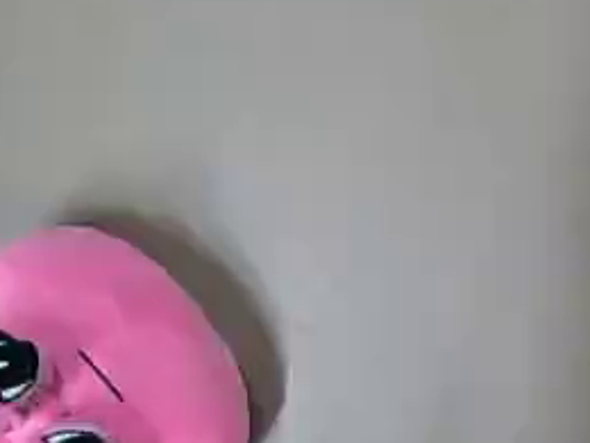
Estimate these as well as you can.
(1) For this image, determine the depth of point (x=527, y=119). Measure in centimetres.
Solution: 56.7
